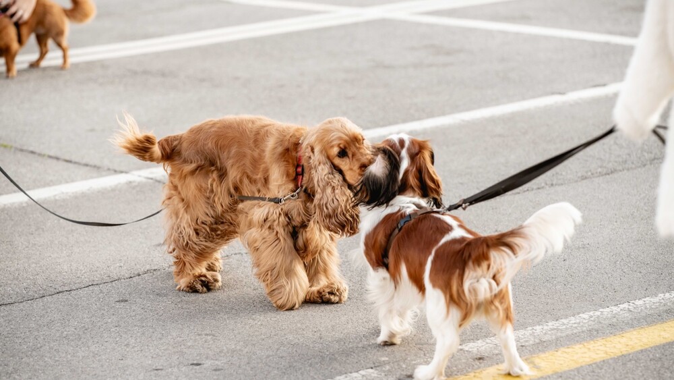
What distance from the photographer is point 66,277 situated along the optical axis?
5.29 metres

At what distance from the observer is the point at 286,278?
4.70m

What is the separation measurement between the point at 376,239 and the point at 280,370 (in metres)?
0.79

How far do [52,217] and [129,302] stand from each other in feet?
5.97

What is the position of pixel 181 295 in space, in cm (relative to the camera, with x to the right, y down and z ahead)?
(-95, 65, 505)

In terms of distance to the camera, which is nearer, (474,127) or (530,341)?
(530,341)

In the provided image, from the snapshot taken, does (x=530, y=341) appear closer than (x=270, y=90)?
Yes

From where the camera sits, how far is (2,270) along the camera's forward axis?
5.39m

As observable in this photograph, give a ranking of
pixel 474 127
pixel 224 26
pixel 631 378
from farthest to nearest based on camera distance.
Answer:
pixel 224 26
pixel 474 127
pixel 631 378

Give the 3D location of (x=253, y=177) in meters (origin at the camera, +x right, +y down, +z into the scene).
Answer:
(-0.49, -0.07, 4.82)

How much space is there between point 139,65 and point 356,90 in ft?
11.3

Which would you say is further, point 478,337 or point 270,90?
point 270,90

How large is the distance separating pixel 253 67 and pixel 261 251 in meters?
6.53

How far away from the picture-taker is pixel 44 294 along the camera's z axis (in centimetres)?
502

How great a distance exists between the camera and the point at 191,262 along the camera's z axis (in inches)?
198

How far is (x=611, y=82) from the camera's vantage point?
941cm

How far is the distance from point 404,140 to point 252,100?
18.4 feet

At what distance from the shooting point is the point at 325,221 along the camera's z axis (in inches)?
175

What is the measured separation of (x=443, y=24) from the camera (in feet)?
42.3

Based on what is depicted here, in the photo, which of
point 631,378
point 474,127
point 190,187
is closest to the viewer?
point 631,378

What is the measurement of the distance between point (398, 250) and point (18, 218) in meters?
3.69

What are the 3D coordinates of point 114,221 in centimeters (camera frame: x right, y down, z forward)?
(-170, 24, 630)

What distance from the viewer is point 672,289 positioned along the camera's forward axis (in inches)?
184
